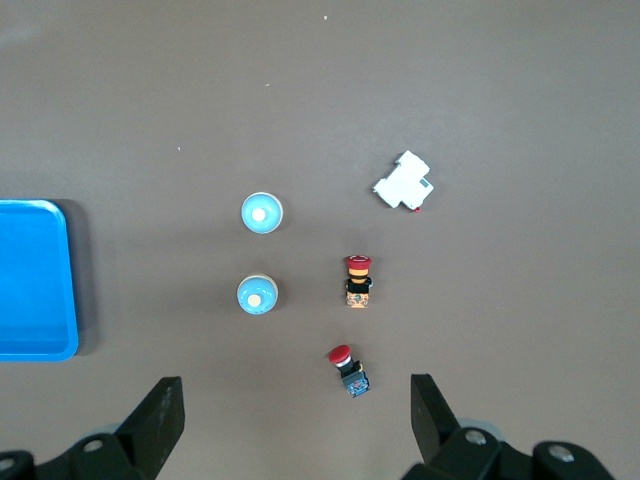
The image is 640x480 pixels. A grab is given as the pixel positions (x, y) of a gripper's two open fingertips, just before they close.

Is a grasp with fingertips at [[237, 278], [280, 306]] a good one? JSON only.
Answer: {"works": true}

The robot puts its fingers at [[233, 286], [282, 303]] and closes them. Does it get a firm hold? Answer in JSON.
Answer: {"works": true}

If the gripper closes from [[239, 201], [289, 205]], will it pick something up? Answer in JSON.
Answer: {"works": true}

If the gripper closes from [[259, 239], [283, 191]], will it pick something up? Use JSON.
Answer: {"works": true}

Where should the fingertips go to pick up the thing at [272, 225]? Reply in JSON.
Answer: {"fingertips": [[252, 188], [275, 235]]}

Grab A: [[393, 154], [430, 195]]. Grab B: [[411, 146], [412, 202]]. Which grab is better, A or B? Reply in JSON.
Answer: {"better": "A", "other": "finger_hits_object"}

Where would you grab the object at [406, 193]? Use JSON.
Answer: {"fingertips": [[385, 162], [425, 203]]}

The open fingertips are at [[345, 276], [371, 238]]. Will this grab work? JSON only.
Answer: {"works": false, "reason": "slips"}

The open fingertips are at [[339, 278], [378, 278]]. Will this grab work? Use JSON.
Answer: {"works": true}

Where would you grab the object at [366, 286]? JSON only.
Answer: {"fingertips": [[340, 279], [377, 279]]}

